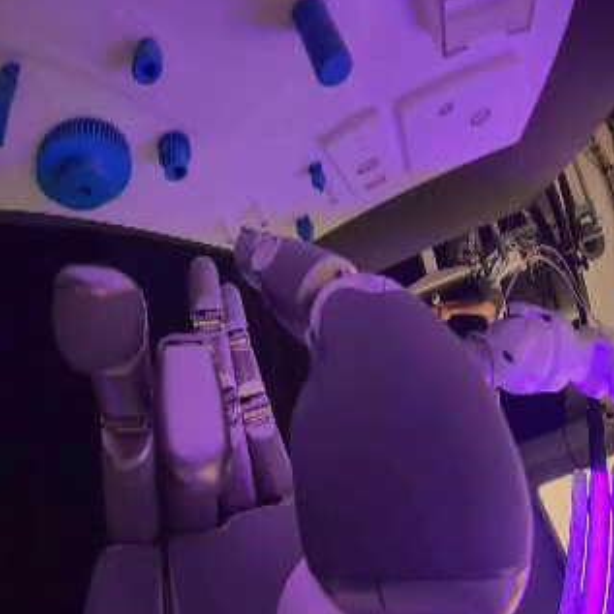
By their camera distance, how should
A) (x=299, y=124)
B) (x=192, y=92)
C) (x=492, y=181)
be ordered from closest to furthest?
(x=192, y=92)
(x=299, y=124)
(x=492, y=181)

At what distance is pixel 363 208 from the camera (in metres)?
0.341

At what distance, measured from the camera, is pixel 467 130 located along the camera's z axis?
0.715 feet

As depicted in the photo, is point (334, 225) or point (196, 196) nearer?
point (196, 196)

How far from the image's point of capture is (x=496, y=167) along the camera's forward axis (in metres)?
0.307

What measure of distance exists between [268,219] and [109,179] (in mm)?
183

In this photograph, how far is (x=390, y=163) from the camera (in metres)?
0.249

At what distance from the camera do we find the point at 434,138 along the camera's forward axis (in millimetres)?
224

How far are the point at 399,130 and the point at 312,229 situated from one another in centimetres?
14.4

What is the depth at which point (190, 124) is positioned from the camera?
0.140 metres

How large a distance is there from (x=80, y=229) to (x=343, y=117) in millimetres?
225

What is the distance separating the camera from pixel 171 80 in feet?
0.346

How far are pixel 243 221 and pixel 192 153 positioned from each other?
114 mm

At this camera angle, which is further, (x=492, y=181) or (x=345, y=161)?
(x=492, y=181)

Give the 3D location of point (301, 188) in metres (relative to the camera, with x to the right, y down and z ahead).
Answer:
(-0.006, -0.097, 0.261)

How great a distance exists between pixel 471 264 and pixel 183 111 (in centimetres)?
158.5

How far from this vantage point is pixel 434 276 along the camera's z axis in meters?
1.452

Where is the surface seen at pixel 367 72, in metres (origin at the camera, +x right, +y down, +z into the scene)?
(0.040, -0.128, 0.151)

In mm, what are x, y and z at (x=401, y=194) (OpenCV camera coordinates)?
(127, -123, 331)

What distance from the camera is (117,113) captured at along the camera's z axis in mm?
111

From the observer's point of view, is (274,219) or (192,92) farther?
(274,219)

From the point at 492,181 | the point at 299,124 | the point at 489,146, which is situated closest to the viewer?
the point at 299,124

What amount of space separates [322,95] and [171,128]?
0.322 feet
